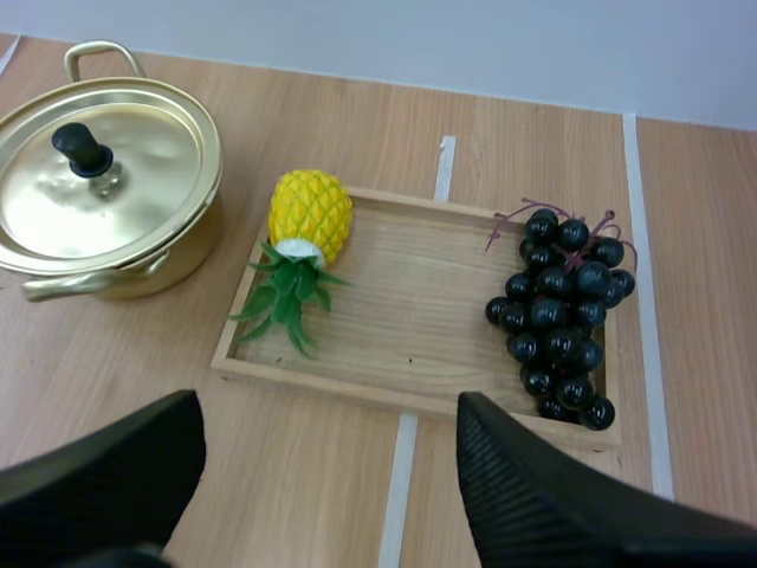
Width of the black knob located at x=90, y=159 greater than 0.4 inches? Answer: yes
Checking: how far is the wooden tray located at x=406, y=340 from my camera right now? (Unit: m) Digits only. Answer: 0.324
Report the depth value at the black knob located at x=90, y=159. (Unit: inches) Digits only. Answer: 11.5
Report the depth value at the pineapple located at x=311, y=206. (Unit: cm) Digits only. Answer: 30.4
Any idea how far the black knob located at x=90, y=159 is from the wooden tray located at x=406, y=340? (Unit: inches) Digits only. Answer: 9.4
